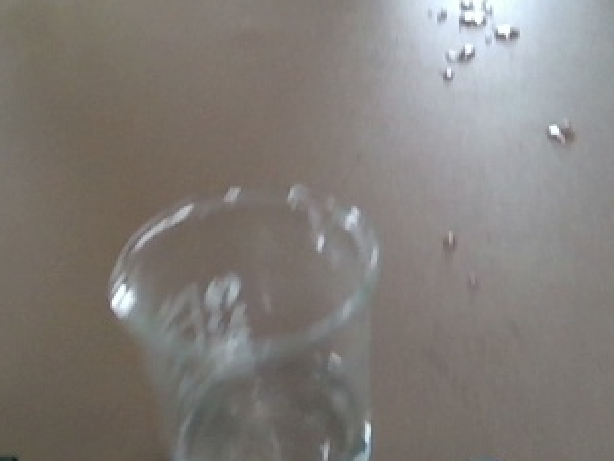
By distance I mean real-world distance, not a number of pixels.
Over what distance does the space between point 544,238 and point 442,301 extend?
0.048m

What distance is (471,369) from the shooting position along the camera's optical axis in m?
0.198

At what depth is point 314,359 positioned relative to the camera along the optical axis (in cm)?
20.2

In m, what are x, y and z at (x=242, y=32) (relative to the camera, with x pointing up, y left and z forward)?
(0.111, 0.036, 0.422)

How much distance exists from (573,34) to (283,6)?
16.9 cm

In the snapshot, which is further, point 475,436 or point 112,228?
point 112,228

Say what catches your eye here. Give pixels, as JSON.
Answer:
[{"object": "upright glass beaker", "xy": [250, 365]}]

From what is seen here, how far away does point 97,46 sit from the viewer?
41.3cm

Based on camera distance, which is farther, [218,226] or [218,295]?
[218,226]

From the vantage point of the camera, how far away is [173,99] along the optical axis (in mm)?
348

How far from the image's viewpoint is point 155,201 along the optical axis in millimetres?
275

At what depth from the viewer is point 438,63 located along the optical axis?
1.220 ft

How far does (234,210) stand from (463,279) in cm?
8.4

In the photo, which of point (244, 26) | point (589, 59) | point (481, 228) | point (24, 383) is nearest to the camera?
point (24, 383)

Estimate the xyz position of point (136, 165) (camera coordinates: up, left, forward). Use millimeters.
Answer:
(25, 67, 297)

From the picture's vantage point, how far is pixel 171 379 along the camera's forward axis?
19.6 cm

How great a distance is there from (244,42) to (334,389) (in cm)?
26.0

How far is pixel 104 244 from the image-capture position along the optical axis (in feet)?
0.829
